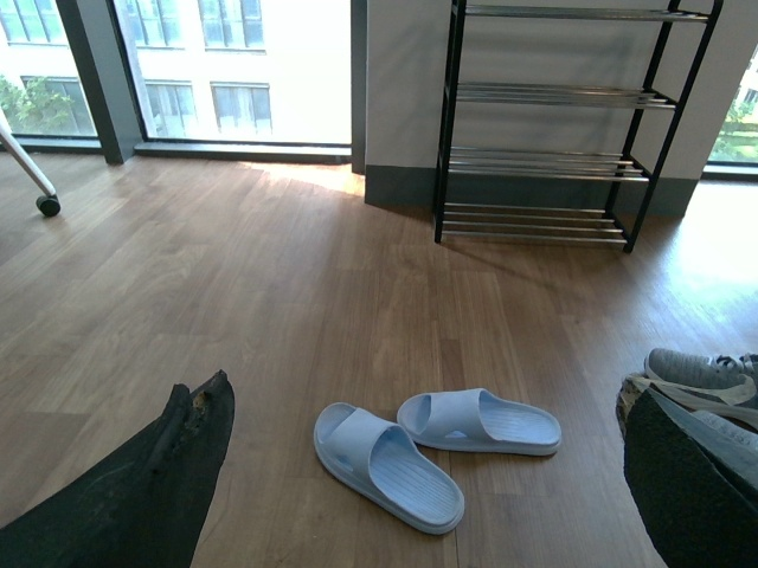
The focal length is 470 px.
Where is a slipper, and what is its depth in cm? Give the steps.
Pixel: (364, 450)
Endpoints: (316, 420), (462, 511)
Size in the image = sqrt((462 - 316)^2 + (511 - 420)^2) = 172 px
Physical size ≈ 23.2 cm
Distance from the camera = focal length * physical size / size in the image = 470 * 23.2 / 172 = 63.4 cm
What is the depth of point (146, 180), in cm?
158.0
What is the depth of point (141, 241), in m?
1.207
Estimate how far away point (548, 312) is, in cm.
96.7
